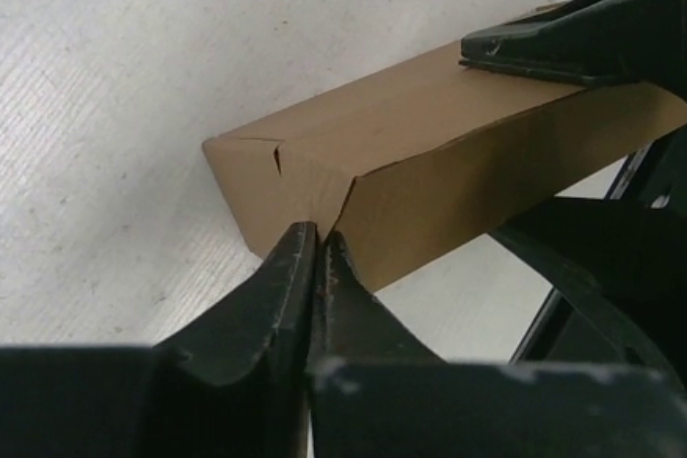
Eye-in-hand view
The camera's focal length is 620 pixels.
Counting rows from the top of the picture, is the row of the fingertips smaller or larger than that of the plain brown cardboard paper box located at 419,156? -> larger
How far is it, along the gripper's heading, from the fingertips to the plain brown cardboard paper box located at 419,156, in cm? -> roughly 2.3 centimeters
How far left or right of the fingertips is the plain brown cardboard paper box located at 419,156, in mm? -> right by 26 millimeters
